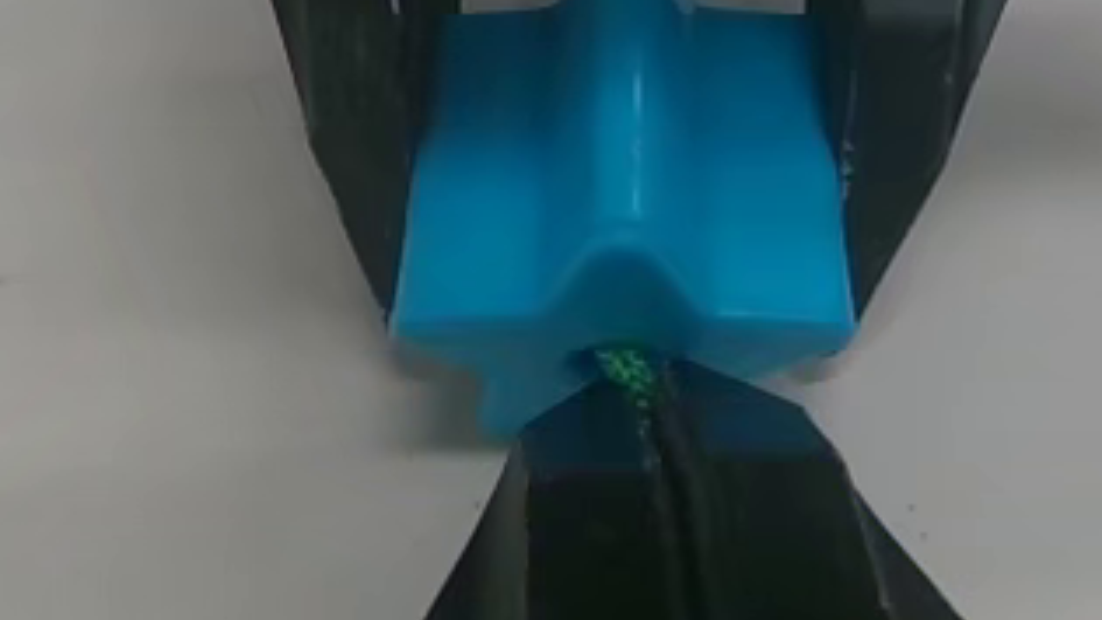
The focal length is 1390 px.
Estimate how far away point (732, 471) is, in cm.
8.0
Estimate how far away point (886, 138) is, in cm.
10.0
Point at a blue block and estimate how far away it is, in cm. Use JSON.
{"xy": [631, 187], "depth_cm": 9.0}
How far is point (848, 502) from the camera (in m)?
0.075
